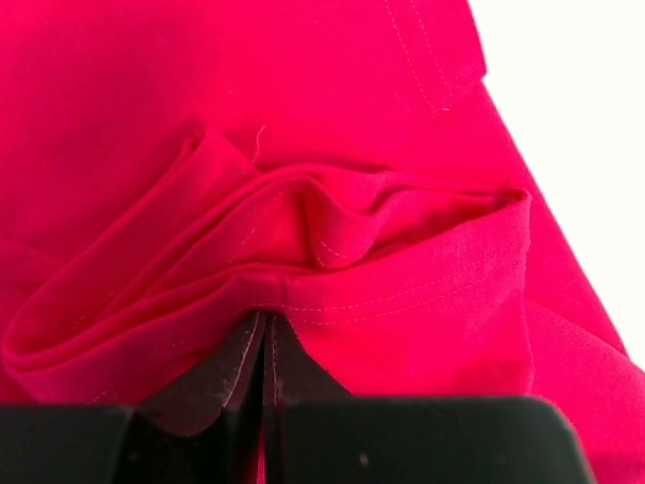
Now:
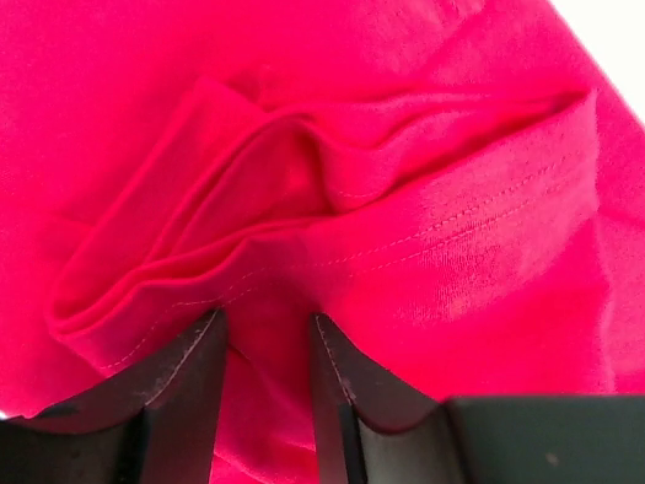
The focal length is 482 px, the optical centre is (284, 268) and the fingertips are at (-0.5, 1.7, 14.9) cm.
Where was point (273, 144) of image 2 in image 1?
[270, 197]
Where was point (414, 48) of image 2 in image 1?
[392, 133]
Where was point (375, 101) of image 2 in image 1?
[366, 172]
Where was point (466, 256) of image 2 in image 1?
[424, 320]
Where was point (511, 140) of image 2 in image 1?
[471, 226]
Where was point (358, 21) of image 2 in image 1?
[349, 101]
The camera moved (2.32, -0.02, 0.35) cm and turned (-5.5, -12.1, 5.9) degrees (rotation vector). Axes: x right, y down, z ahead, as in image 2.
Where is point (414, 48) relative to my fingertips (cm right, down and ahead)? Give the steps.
Match in image 1: (392, 133)
Lens distortion: small
Corrected for the turn = (392, 133) rotated by (5.5, 12.1, -5.9) degrees = (493, 52)
Disparity in x = 493 − 414 = 79 px
Pixels from centre = 493 − 284 = 209 px
Depth = (focal length × move right − pixels from centre × move ahead) ÷ disparity = (482 × 2.32 − 209 × 0.35) ÷ 79 = (1118.24 − 73.15) ÷ 79 = 1045.09 ÷ 79 = 13.2 cm
Right of the camera = (x − centre x) × depth ÷ focal length = (414 − 284) × 13.2 ÷ 482 = 3.6 cm
Down from the camera = (y − centre y) × depth ÷ focal length = (48 − 268) × 13.2 ÷ 482 = -6.0 cm
Offset = (right, down, depth) − fingertips = (3.6, -6.0, 13.2) − (-0.5, 1.7, 14.9) = (4.1, -7.7, -1.7) cm
Between the fingers? no
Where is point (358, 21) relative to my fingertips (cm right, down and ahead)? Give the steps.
Match in image 1: (349, 101)
Lens distortion: small
Corrected for the turn = (349, 101) rotated by (5.5, 12.1, -5.9) degrees = (440, 25)
Disparity in x = 440 − 358 = 82 px
Pixels from centre = 440 − 284 = 156 px
Depth = (focal length × move right − pixels from centre × move ahead) ÷ disparity = (482 × 2.32 − 156 × 0.35) ÷ 82 = (1118.24 − 54.6) ÷ 82 = 1063.64 ÷ 82 = 13.0 cm
Right of the camera = (x − centre x) × depth ÷ focal length = (358 − 284) × 13.0 ÷ 482 = 2.0 cm
Down from the camera = (y − centre y) × depth ÷ focal length = (21 − 268) × 13.0 ÷ 482 = -6.7 cm
Offset = (right, down, depth) − fingertips = (2.0, -6.7, 13.0) − (-0.5, 1.7, 14.9) = (2.5, -8.4, -1.9) cm
Between the fingers? no
